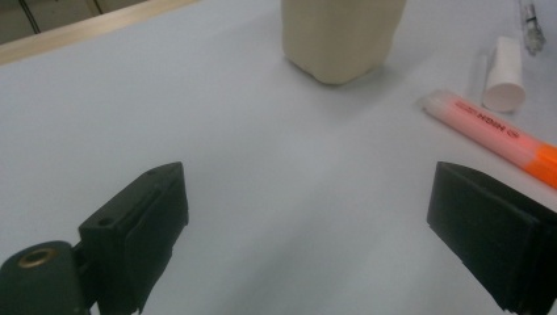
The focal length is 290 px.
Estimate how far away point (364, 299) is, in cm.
14.6
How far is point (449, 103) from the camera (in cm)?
21.8
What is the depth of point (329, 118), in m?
0.230
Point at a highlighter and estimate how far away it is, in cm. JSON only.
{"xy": [532, 154], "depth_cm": 18.8}
